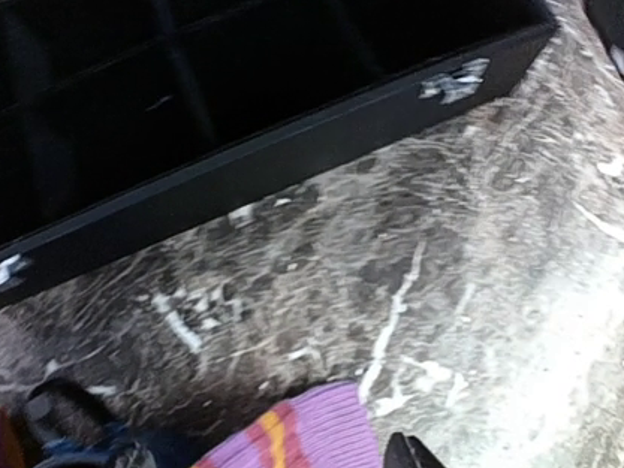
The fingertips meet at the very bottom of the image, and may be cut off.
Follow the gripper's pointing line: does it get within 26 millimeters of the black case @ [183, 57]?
No
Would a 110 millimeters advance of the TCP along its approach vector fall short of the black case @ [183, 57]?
Yes
